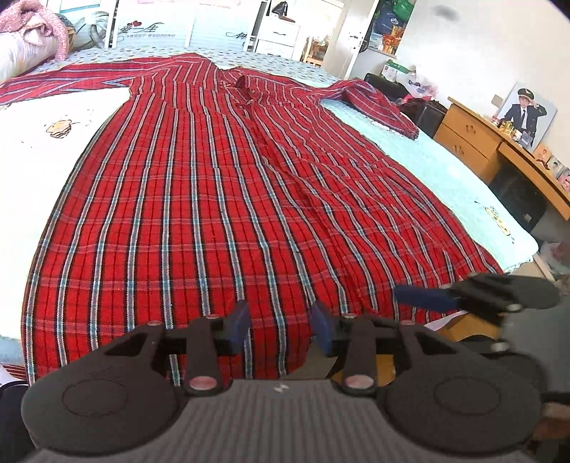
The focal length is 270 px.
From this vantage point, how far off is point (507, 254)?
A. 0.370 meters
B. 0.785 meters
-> A
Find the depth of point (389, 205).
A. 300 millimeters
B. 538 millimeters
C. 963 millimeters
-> A
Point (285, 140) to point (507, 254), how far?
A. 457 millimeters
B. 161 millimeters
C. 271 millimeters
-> A
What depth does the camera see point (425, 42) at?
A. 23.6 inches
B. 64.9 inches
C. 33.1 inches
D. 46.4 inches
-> B
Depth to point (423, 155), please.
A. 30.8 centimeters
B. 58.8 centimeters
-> B
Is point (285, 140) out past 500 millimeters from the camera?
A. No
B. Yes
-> A
